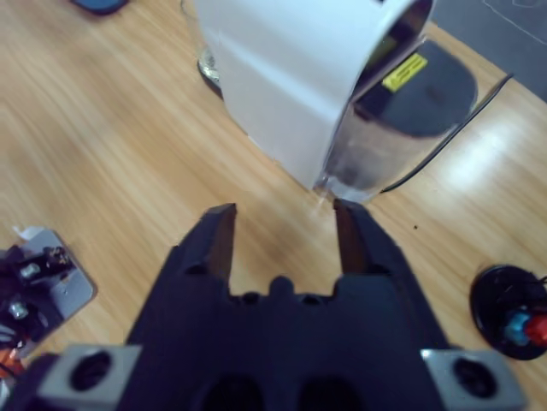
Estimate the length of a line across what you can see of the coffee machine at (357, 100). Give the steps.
Physical size: about 27.6 cm
Edge pixels: (224, 100), (474, 100)
Size in pixels = 474 - 224 = 250 px
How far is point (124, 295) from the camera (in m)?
0.29
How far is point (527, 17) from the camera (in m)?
1.67
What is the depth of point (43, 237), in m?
0.31
